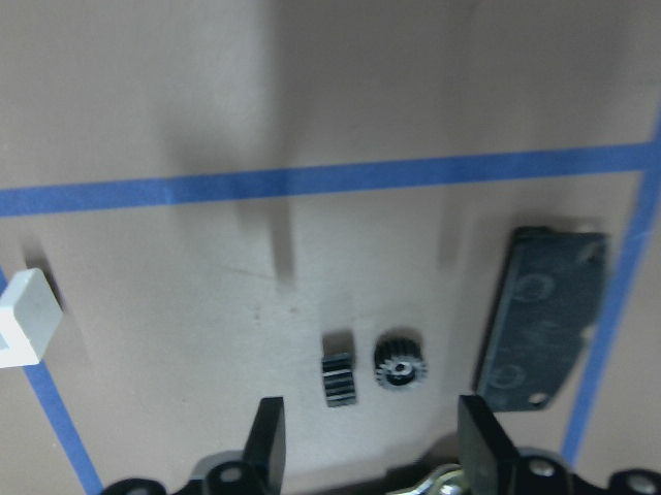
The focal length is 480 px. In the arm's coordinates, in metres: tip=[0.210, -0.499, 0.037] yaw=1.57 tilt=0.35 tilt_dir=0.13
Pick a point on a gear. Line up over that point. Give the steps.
Gear: at (400, 368)
Going straight down, the gripper lands at: (357, 337)
Gap right in the image ≈ 0.018 m
Gap up in the image ≈ -0.014 m
Image right, in the arm's axes = (cos(yaw), sin(yaw)) = (cos(1.57), sin(1.57)) = (0.001, 1.000)
Image up, in the arm's axes = (-sin(yaw), cos(yaw)) = (-1.000, 0.001)
Move = gap right × image right + gap up × image up = 0.018 × (0.001, 1.000) + (-0.014) × (-1.000, 0.001) = (0.014, 0.018) m
Goal = tip + move = (0.210, -0.499) + (0.014, 0.018) = (0.224, -0.481) m
Length of the move = √(0.014² + 0.018²) = 0.023 m
Lined up before moving (within 0.02 m)? 0.023 ≥ 0.02, so no
